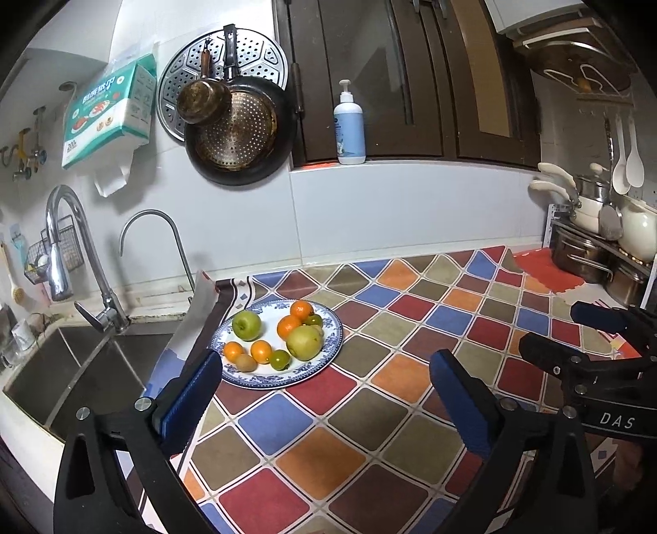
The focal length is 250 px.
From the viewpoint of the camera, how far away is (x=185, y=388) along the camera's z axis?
0.244 feet

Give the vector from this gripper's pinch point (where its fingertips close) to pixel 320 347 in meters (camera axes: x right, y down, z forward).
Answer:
(-0.006, 0.060, 0.215)

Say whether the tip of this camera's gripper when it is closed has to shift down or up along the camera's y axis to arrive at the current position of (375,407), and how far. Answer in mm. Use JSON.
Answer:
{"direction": "down", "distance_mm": 114}

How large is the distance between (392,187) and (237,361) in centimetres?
43.8

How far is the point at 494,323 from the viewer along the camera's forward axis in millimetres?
359

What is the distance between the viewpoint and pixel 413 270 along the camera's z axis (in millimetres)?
529

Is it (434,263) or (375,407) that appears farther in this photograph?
(434,263)

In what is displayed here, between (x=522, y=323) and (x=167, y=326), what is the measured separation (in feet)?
2.37

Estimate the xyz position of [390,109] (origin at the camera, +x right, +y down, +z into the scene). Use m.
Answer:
(0.152, -0.397, 0.478)

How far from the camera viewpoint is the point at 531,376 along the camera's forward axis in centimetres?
24.3

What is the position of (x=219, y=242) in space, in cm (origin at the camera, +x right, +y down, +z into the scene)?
(-23.3, -8.2, 51.8)

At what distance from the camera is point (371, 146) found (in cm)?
51.3

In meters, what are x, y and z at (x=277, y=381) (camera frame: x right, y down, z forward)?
(-0.061, 0.131, 0.301)

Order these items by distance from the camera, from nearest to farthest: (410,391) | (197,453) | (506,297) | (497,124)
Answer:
1. (197,453)
2. (410,391)
3. (506,297)
4. (497,124)

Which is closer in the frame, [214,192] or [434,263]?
[214,192]

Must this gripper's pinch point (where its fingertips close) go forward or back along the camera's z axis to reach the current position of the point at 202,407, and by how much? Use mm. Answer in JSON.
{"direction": "back", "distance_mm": 49}

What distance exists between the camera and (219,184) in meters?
0.46

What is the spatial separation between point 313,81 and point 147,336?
26.88 inches

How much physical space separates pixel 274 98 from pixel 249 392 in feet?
1.57

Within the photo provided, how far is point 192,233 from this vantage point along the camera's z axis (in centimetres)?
50.4

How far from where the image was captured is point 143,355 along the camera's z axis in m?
0.41

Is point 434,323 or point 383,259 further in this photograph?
point 383,259

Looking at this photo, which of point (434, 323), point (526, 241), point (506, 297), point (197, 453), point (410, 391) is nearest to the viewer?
point (197, 453)

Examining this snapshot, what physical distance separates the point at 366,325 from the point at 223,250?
13.66 inches

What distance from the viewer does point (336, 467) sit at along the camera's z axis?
20.0cm

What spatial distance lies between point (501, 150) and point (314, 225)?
57.4 cm

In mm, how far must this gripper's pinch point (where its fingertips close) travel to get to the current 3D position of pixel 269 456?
185
